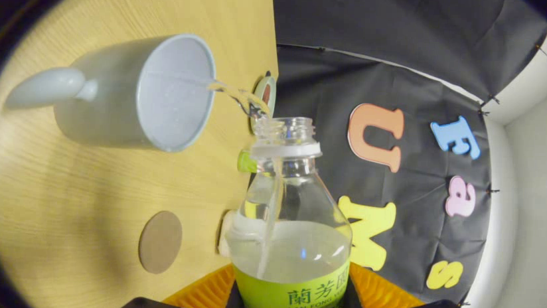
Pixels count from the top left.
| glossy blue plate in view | no |
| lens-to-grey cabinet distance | not in view |
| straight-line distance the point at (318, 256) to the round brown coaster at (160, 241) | 32.0 cm |
